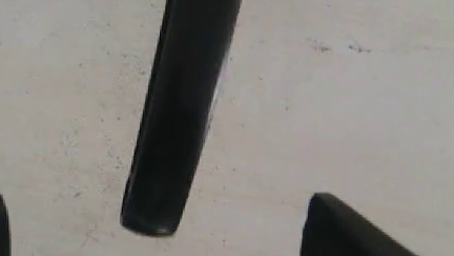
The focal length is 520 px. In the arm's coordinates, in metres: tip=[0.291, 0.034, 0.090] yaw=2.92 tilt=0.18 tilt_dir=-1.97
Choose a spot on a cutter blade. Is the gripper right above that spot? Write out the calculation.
Cutter blade: pixel (195, 50)
Going straight down, the gripper lands at: (148, 125)
Gap right in the image ≈ 0.005 m
Gap up in the image ≈ 0.043 m
Image right, in the arm's axes = (cos(yaw), sin(yaw)) = (cos(2.92), sin(2.92)) = (-0.976, 0.220)
Image up, in the arm's axes = (-sin(yaw), cos(yaw)) = (-0.220, -0.976)
Move = gap right × image right + gap up × image up = 0.005 × (-0.976, 0.220) + 0.043 × (-0.220, -0.976) = (-0.014, -0.041) m
Goal = tip + move = (0.291, 0.034) + (-0.014, -0.041) = (0.277, -0.007) m
Distance to move = √((-0.014)² + (-0.041)²) = 0.043 m
Lined up (within 0.02 m)? 0.043 ≥ 0.02, so no
